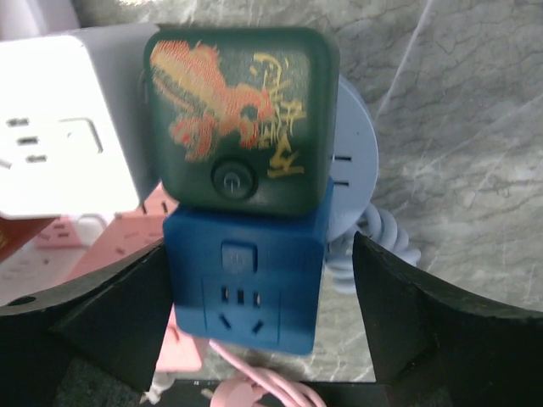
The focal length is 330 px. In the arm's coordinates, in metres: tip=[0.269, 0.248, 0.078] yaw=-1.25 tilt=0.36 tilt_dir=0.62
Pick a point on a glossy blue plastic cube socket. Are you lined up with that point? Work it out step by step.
Glossy blue plastic cube socket: at (246, 271)
Where the gripper would land: (266, 243)
Gap right in the image ≈ -0.003 m
Gap up in the image ≈ 0.008 m, ignoring height (the point only appears below the landing spot because of the viewpoint)
Image right, in the arm's axes = (cos(yaw), sin(yaw)) = (cos(-1.25), sin(-1.25)) = (0.315, -0.949)
Image up, in the arm's axes = (-sin(yaw), cos(yaw)) = (0.949, 0.315)
Move = gap right * image right + gap up * image up = -0.003 * (0.315, -0.949) + 0.008 * (0.949, 0.315) = (0.007, 0.005) m
New position = tip + move = (0.269, 0.248) + (0.007, 0.005) = (0.276, 0.253) m
Length of the move = sqrt(0.007^2 + 0.005^2) = 0.009 m
Lined up (within 0.02 m)? 0.009 < 0.02, so yes
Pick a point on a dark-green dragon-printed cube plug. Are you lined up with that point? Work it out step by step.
Dark-green dragon-printed cube plug: at (243, 97)
Where the gripper would land: (266, 243)
Gap right in the image ≈ -0.001 m
Gap up in the image ≈ 0.069 m
Image right, in the arm's axes = (cos(yaw), sin(yaw)) = (cos(-1.25), sin(-1.25)) = (0.315, -0.949)
Image up, in the arm's axes = (-sin(yaw), cos(yaw)) = (0.949, 0.315)
Move = gap right * image right + gap up * image up = -0.001 * (0.315, -0.949) + 0.069 * (0.949, 0.315) = (0.065, 0.023) m
New position = tip + move = (0.269, 0.248) + (0.065, 0.023) = (0.334, 0.271) m
Length of the move = sqrt(0.065^2 + 0.023^2) = 0.069 m
Lined up (within 0.02 m)? 0.069 >= 0.02, so no
